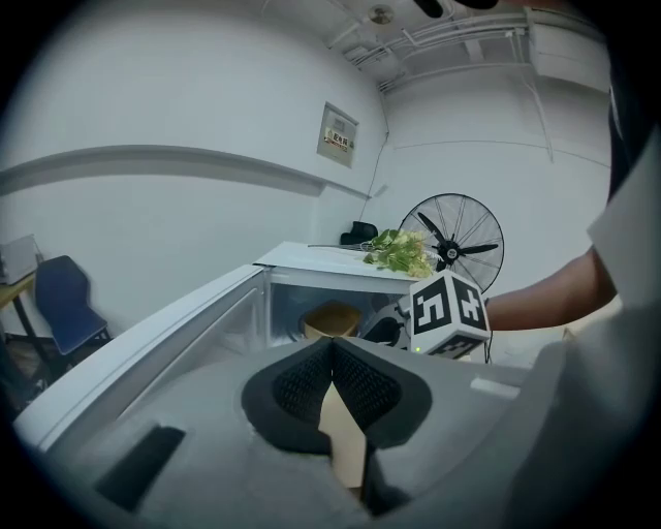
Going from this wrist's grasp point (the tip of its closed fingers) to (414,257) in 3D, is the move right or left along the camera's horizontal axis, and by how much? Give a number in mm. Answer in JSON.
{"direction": "right", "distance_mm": 174}

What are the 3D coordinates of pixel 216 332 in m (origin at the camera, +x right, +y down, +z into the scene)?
(-0.114, 0.069, 0.127)

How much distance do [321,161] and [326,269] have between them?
1.338m

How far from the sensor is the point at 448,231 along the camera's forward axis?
0.910 meters

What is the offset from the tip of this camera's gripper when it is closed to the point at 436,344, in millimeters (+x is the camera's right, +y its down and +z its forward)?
(86, 21, 6)

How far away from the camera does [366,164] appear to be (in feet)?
5.213

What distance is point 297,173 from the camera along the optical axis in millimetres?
1206

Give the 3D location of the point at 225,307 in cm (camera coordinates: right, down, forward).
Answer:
(-11.0, 4.7, 14.1)

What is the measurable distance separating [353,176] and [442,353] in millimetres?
1733

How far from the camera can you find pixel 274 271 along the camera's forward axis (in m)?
0.250

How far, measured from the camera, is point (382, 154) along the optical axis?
163.7 centimetres

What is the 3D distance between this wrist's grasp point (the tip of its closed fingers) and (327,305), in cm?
35.4

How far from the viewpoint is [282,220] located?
51.99 inches

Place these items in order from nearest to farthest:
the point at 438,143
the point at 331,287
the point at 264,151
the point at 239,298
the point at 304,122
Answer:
the point at 239,298
the point at 331,287
the point at 264,151
the point at 304,122
the point at 438,143

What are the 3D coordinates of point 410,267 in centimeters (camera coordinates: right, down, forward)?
(16.5, 0.9, 30.7)

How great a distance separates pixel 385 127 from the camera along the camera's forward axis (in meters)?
1.590

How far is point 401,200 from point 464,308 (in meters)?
1.780

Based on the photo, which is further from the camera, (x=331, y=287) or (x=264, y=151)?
(x=264, y=151)

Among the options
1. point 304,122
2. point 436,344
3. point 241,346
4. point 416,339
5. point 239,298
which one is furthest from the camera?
point 304,122

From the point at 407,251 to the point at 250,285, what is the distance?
306 mm

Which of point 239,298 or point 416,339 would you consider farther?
point 239,298

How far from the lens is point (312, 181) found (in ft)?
4.524

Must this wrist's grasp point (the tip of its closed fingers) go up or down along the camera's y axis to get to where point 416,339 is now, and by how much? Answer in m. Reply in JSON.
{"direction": "down", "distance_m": 0.027}

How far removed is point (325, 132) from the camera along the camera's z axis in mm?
1193

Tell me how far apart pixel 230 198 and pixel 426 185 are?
1811 millimetres

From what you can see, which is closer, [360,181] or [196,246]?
[196,246]

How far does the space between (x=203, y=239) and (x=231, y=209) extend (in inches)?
12.10
